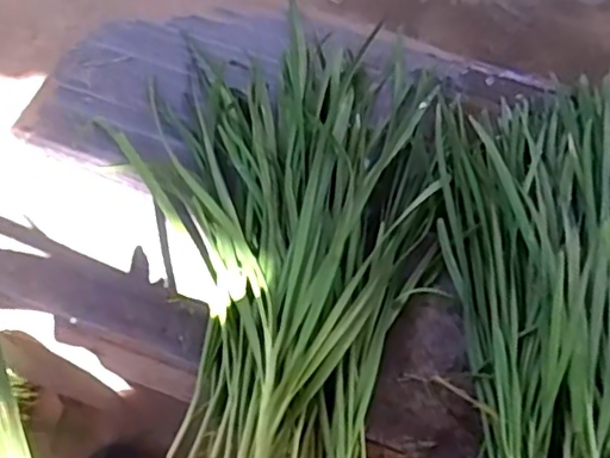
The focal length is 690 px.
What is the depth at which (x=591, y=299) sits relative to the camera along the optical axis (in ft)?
1.614

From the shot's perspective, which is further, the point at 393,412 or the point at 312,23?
the point at 312,23

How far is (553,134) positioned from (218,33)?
0.324m

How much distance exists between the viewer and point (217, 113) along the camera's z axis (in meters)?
0.590

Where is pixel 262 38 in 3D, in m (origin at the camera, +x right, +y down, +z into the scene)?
(-0.041, -0.182, 0.666)

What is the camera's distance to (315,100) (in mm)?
596

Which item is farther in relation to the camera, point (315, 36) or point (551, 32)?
point (551, 32)

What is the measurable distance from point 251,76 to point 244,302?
25.2 centimetres

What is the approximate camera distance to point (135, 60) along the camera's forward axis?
63.4 cm

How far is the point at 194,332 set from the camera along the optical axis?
49.6cm

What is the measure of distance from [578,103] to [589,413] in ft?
1.070

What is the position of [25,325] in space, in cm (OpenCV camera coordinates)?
(-20.2, 6.9, 48.5)

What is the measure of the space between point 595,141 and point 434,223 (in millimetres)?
162

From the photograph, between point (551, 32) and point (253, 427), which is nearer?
point (253, 427)

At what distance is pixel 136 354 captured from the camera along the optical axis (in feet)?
1.594

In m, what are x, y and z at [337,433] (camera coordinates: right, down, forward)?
(0.020, 0.127, 0.425)

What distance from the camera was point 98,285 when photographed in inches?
20.26

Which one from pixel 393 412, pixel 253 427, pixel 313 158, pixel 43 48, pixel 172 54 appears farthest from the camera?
pixel 43 48

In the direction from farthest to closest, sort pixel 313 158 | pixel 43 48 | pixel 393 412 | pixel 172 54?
1. pixel 43 48
2. pixel 172 54
3. pixel 313 158
4. pixel 393 412

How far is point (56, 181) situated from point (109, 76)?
0.119 metres

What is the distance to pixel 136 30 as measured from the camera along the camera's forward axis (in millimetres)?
660

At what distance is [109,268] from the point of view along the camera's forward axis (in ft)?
1.714

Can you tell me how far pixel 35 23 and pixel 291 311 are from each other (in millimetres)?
777
